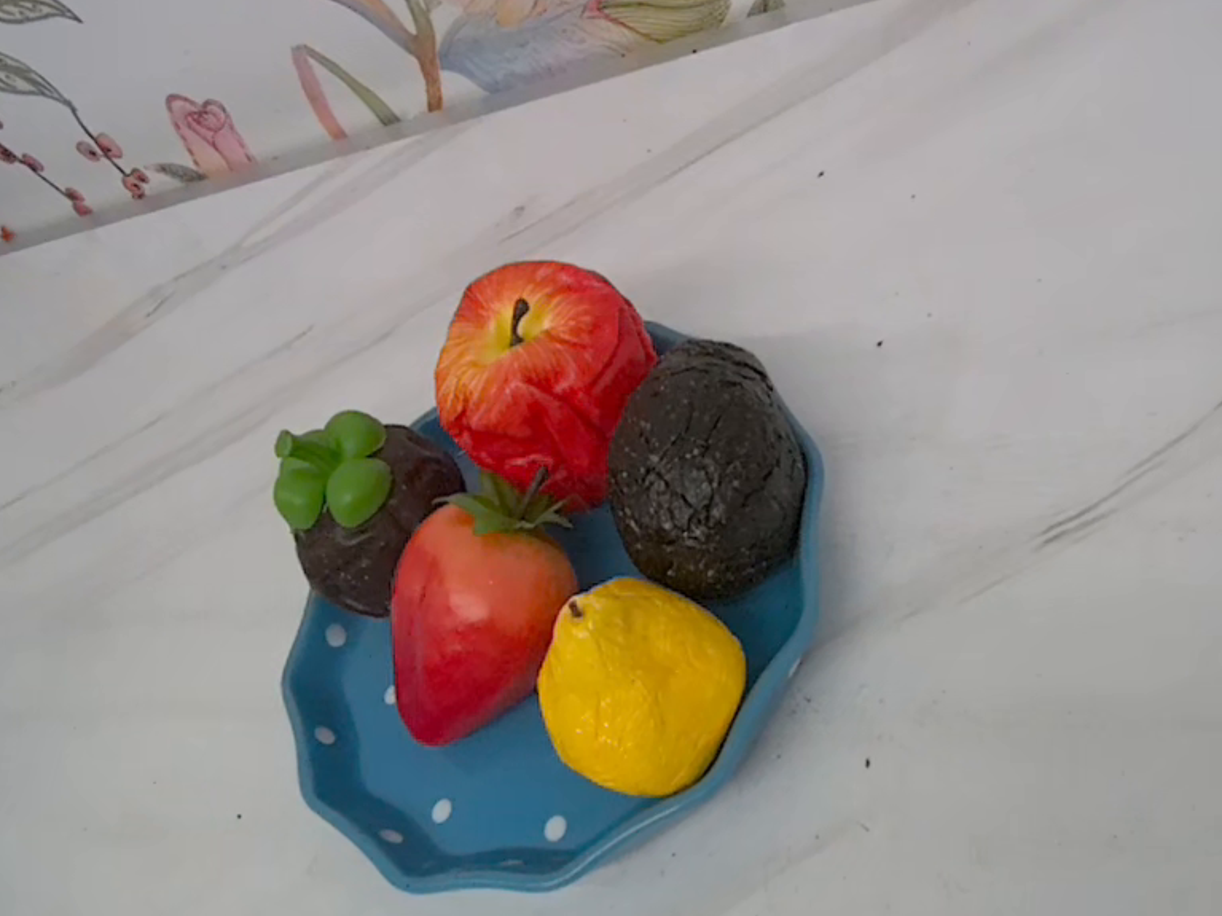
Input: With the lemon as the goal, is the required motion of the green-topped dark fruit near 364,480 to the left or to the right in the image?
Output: right
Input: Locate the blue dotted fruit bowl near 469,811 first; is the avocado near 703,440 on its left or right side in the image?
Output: right
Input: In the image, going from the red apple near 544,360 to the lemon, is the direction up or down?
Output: down
